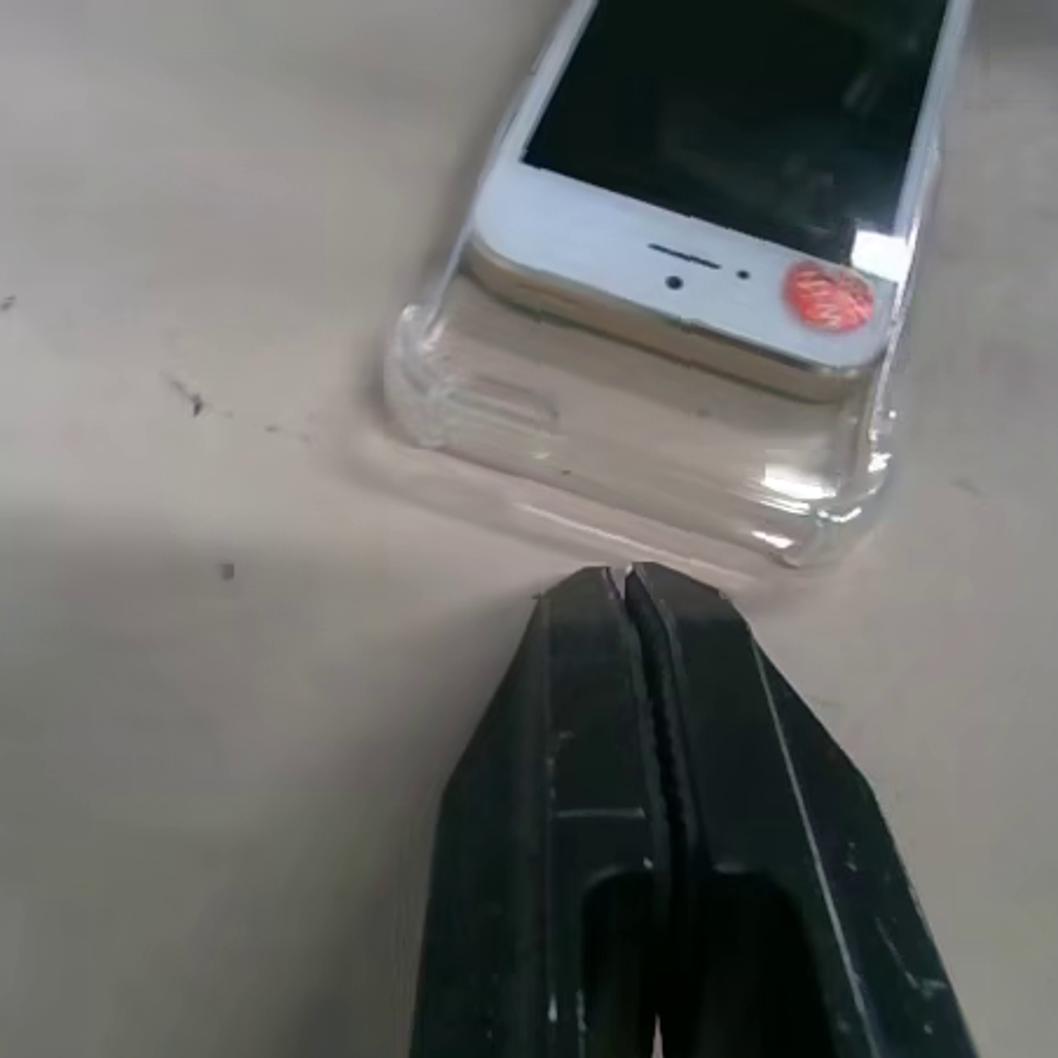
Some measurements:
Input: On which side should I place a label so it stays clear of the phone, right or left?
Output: Left
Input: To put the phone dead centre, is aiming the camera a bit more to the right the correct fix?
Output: Yes
